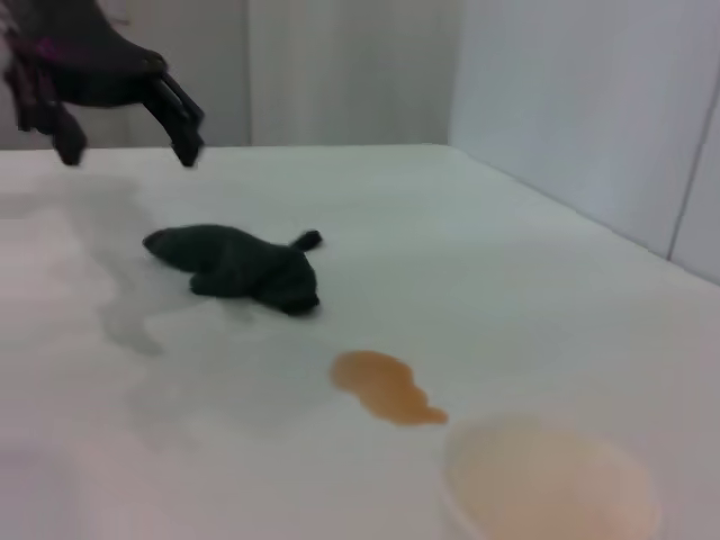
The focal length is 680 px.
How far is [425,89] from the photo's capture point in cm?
122.6

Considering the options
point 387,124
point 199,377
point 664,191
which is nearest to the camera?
point 199,377

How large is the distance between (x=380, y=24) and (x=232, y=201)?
80.1 centimetres

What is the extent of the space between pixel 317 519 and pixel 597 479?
143 mm

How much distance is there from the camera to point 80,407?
0.35 meters

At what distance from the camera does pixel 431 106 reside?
1.22 meters

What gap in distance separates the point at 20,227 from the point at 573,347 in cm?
42.9

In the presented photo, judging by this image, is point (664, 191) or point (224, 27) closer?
point (664, 191)

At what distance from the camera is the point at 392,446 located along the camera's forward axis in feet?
1.15

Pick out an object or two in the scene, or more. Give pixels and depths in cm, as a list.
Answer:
- cup [551,484]: 33.5 cm
- tabletop [450,225]: 64.5 cm

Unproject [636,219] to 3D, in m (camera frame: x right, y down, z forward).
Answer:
(0.254, -0.050, 0.649)

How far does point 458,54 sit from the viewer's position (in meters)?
0.86

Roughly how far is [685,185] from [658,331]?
0.17 m

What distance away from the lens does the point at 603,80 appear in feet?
2.17

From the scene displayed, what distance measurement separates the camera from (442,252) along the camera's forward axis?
1.918 ft

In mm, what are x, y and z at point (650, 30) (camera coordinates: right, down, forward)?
(249, -213, 607)

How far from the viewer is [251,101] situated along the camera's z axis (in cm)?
186.7

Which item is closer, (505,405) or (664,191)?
(505,405)
